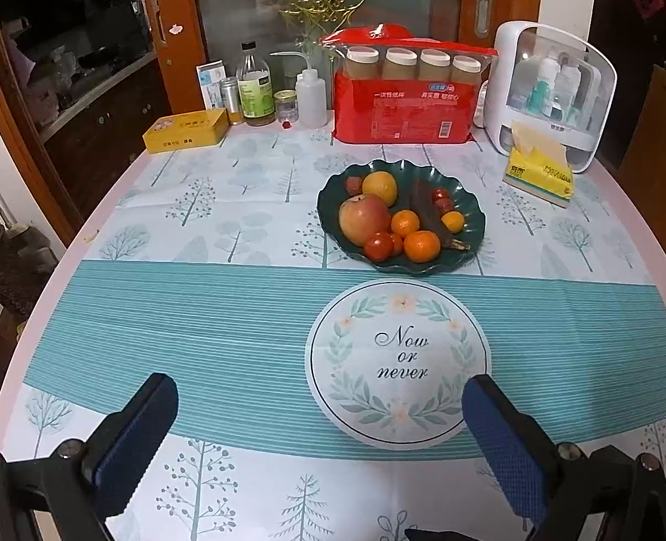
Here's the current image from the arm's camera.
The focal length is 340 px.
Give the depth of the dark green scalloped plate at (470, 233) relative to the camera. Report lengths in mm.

446

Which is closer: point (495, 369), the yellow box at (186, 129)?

point (495, 369)

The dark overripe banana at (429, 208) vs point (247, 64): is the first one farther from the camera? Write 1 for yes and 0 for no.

0

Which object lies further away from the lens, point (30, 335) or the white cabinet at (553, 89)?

white cabinet at (553, 89)

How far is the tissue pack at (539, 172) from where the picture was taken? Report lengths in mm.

505

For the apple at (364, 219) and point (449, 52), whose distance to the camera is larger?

point (449, 52)

